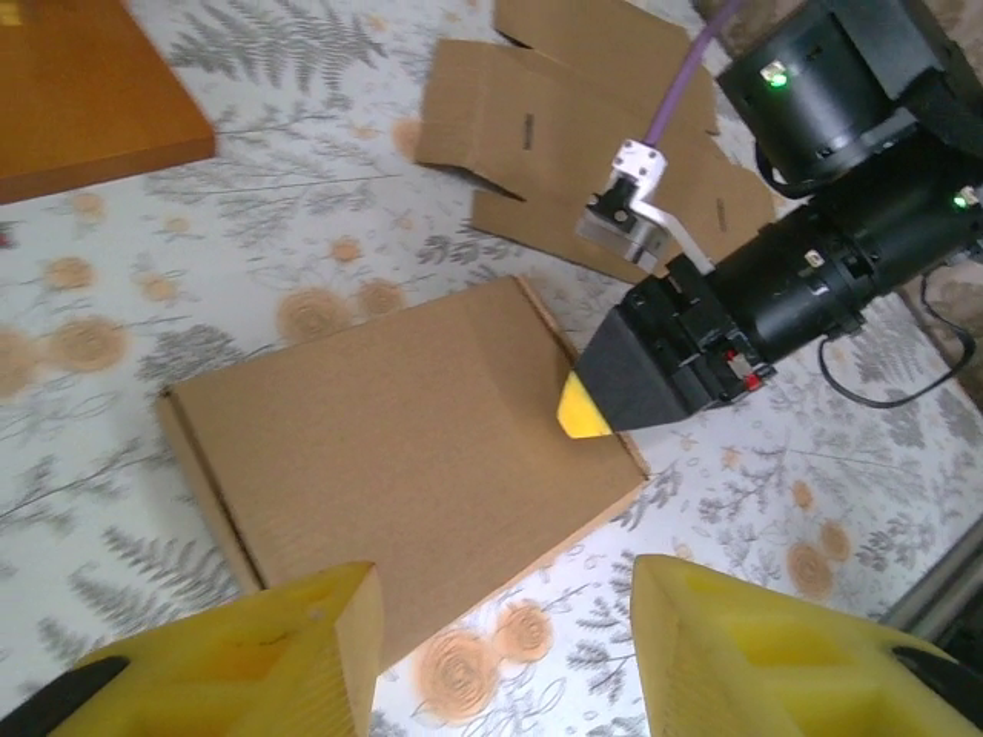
Someone sharing the camera's viewpoint is told to glance toward the wallpaper at x=155, y=280. With 12 o'clock straight ahead, should they glance nearer 9 o'clock or 3 o'clock?
Answer:
9 o'clock
Suppose a half-photo thumbnail must include the wallpaper at x=155, y=280. Which half, left or right, should it show?
Answer:
left
